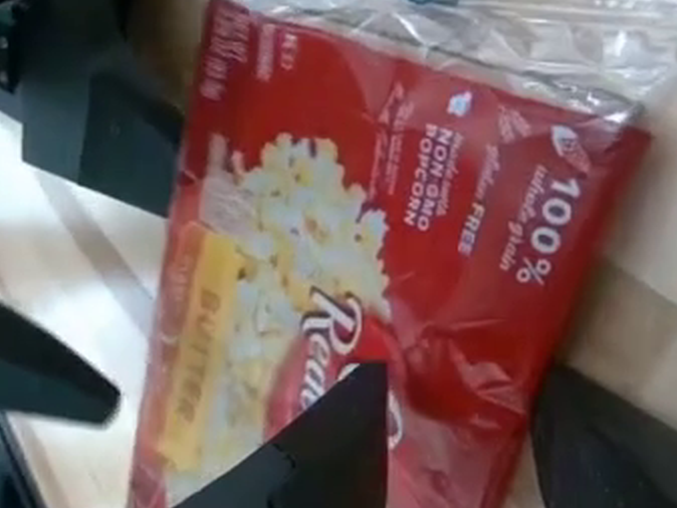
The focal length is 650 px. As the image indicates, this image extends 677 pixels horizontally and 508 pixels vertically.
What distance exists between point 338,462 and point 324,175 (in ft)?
0.20

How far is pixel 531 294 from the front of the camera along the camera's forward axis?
94mm

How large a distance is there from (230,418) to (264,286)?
3.2 cm

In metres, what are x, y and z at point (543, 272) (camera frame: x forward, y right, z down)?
(0.093, 0.030, 0.003)

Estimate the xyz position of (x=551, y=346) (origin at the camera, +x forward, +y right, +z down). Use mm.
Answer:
(95, 32, 14)

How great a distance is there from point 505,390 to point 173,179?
9.2 centimetres

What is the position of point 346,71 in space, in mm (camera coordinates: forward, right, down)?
(113, 2, -31)

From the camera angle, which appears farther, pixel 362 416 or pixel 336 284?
pixel 336 284

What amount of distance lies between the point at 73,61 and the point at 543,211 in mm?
117

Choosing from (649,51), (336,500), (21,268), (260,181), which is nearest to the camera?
(336,500)

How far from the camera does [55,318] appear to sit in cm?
26.5

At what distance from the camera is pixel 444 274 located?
0.10m

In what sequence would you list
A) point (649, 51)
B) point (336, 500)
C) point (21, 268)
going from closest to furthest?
point (336, 500) → point (649, 51) → point (21, 268)

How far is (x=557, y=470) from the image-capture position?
0.09 m

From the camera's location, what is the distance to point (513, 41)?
0.10 metres

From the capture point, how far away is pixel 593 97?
9.1 centimetres

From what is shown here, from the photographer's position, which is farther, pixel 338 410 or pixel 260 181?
pixel 260 181

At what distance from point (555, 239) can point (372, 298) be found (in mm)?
34

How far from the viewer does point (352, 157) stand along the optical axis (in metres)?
0.11

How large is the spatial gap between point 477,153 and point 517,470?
5.3 cm

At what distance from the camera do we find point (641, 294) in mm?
93

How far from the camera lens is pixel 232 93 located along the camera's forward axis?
13.2 cm

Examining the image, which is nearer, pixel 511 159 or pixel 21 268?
pixel 511 159
